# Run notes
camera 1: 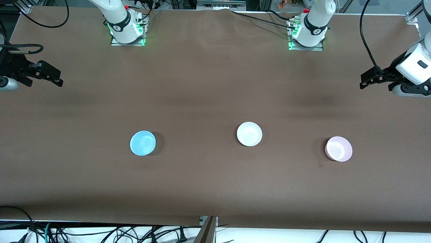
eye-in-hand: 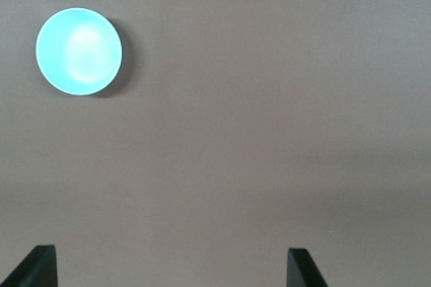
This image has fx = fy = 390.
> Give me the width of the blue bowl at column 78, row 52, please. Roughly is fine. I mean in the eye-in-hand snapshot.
Around 12 centimetres.
